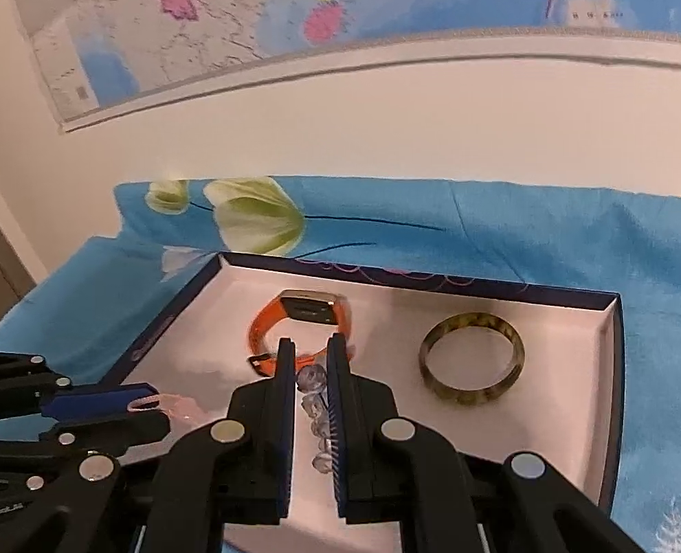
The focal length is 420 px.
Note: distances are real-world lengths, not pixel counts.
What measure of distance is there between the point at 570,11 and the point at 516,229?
6.04 inches

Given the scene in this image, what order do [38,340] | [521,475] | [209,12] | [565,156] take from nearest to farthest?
[521,475] → [565,156] → [209,12] → [38,340]

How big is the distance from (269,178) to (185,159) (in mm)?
129

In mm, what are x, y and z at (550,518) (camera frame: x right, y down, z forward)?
(34, 39, 54)

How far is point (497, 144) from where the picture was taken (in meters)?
0.275

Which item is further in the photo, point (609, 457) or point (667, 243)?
point (667, 243)

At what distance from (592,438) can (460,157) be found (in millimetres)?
212

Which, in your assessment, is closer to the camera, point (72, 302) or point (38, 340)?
point (38, 340)

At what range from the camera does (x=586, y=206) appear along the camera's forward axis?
252 millimetres

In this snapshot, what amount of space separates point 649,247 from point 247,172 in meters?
0.365

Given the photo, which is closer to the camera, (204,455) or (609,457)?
(204,455)

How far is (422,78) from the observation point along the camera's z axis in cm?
26.8

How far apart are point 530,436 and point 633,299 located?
4.84 inches

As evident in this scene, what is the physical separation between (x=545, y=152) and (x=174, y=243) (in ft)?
1.381

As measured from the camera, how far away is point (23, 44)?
0.448 meters

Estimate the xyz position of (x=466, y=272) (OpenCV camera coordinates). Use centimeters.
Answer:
(9.6, -0.2, 30.9)

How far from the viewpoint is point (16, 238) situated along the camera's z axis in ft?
3.463

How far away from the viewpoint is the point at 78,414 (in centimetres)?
16.3

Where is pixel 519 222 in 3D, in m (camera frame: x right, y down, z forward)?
(0.127, -0.036, 0.277)

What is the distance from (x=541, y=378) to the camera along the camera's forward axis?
21.2 centimetres

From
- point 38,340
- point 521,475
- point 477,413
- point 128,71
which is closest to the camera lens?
point 521,475

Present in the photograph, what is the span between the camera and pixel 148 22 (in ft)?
1.084

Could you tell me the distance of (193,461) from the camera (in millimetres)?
65
